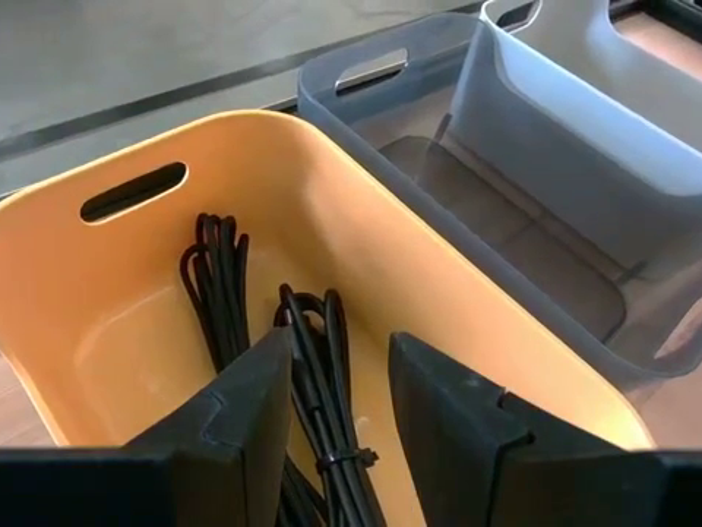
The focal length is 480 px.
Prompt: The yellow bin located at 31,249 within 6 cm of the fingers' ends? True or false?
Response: false

